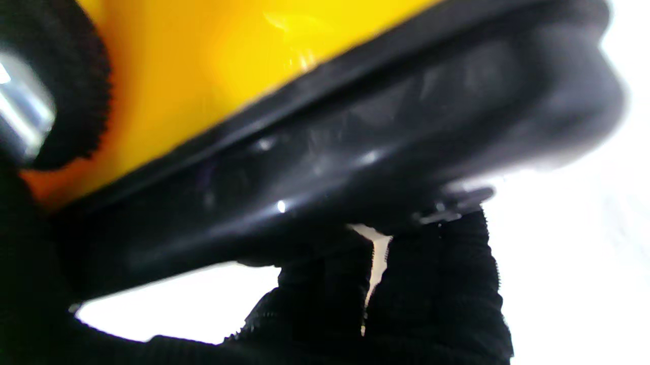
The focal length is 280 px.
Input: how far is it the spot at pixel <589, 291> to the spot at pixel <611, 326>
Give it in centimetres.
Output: From the spot at pixel <589, 291> to the spot at pixel <611, 326> it is 2.4 centimetres.
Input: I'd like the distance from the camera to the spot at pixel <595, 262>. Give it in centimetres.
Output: The z-distance from the camera to the spot at pixel <595, 262> is 16.4 centimetres.
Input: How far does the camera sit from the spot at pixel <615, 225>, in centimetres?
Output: From where the picture was taken, the spot at pixel <615, 225> is about 15.3 centimetres away.
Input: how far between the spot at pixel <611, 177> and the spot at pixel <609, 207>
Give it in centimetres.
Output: Straight-line distance, the spot at pixel <611, 177> to the spot at pixel <609, 207>: 1.8 centimetres.
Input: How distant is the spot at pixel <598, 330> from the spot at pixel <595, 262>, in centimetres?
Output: The straight-line distance between the spot at pixel <595, 262> and the spot at pixel <598, 330> is 3.8 centimetres.
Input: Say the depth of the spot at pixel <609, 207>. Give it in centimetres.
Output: The spot at pixel <609, 207> sits 15.9 centimetres from the camera.
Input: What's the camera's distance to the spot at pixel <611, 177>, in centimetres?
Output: The estimated depth of the spot at pixel <611, 177> from the camera is 15.9 centimetres.
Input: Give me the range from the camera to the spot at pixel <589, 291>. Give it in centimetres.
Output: Seen from the camera, the spot at pixel <589, 291> lies at a depth of 16.7 centimetres.
